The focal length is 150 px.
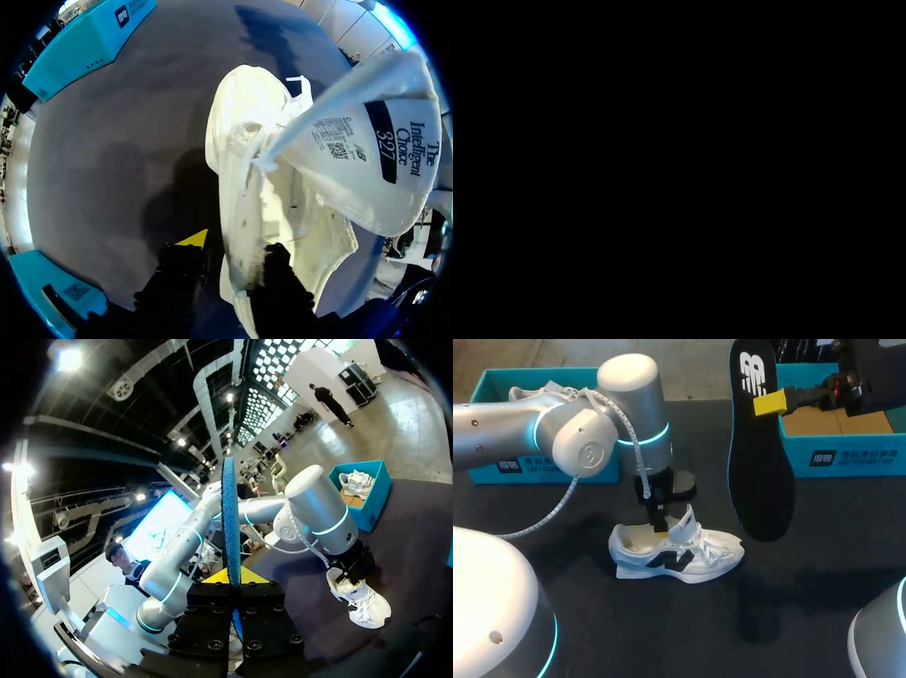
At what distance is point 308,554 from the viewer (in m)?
0.68

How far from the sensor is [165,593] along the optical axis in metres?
0.33

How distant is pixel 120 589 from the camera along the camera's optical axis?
397 mm

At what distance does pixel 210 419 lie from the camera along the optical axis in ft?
20.08

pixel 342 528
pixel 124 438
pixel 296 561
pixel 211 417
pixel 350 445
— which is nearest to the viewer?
pixel 342 528

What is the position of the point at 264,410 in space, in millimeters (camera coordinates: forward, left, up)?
(6494, -1484, 5445)

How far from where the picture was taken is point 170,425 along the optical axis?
5.14m

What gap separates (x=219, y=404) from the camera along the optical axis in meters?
5.82

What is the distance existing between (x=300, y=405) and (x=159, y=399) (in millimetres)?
6335

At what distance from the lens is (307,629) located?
0.37 metres

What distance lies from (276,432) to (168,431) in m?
5.51

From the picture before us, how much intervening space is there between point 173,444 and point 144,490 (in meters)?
2.66

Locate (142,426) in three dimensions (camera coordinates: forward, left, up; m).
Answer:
(3.993, 3.455, 3.190)

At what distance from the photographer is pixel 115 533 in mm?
5664

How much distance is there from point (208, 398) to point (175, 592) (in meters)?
6.84

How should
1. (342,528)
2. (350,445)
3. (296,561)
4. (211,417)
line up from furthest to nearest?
(211,417)
(350,445)
(296,561)
(342,528)

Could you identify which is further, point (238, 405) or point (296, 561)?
point (238, 405)

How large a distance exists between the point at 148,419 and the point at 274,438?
6306 mm

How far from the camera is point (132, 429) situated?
3.73 m

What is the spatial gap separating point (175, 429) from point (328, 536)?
7018 mm

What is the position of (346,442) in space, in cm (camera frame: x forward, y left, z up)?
(254.7, -262.9, 168.3)

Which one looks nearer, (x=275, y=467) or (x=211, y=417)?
(x=275, y=467)

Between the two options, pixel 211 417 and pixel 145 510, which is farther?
pixel 145 510
